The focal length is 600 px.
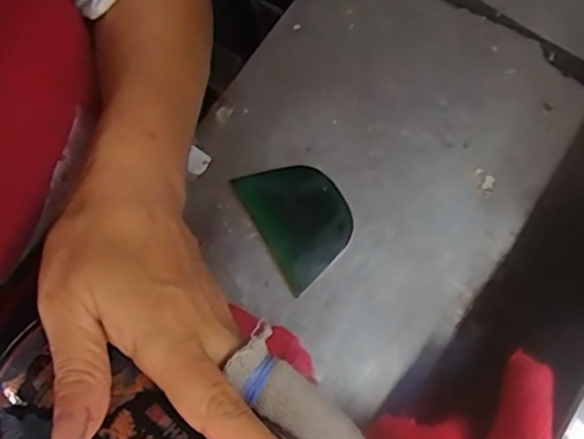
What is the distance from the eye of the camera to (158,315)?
8.93 inches

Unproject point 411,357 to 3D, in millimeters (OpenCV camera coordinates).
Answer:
(72, 84, 361)

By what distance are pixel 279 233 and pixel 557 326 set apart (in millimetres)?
175

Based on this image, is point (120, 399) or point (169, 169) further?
point (169, 169)

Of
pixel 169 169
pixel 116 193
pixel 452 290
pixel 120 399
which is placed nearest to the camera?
pixel 120 399

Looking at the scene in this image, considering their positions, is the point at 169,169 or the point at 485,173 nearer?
the point at 169,169

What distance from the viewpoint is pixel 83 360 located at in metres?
0.219

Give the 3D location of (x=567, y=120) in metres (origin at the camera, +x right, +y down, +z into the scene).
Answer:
(0.187, -0.067, 0.405)

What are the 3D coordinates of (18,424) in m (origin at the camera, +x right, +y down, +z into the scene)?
(-0.107, 0.080, 0.234)

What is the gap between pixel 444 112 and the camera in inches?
15.80

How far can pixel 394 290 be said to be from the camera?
1.213ft

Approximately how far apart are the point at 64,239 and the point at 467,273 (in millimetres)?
241

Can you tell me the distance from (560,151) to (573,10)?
0.369ft

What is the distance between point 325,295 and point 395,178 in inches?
3.54

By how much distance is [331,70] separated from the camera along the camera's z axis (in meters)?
0.413

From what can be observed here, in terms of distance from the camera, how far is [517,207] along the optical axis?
15.13 inches

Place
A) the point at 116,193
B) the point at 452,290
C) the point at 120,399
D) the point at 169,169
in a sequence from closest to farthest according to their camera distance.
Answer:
1. the point at 120,399
2. the point at 116,193
3. the point at 169,169
4. the point at 452,290

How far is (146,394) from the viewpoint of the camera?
227 millimetres

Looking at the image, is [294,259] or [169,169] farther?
[294,259]

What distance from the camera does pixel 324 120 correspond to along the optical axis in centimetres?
40.1

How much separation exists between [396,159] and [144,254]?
0.678ft

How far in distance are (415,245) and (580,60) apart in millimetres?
180

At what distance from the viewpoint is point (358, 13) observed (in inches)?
16.81
